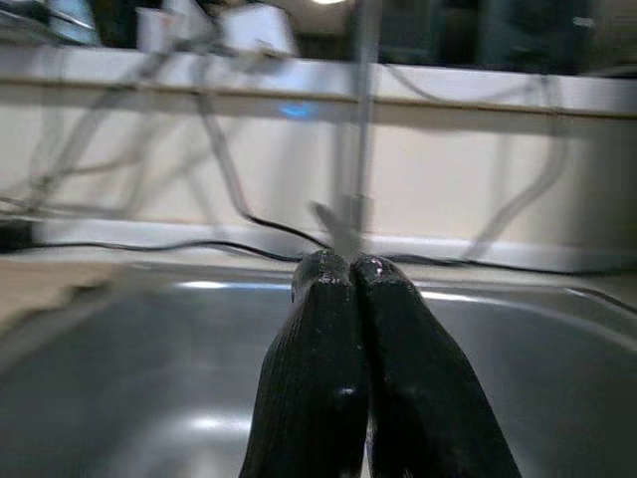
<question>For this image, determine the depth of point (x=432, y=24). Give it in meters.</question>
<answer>0.51 meters or so.</answer>
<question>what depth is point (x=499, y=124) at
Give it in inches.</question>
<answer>The depth is 19 inches.</answer>
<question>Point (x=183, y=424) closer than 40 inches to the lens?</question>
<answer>yes</answer>
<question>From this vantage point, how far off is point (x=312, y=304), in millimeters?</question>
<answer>I'd estimate 70 millimeters.</answer>
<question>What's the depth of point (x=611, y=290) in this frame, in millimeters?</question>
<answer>Somewhere near 451 millimeters.</answer>
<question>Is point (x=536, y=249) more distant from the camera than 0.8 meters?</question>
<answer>no</answer>
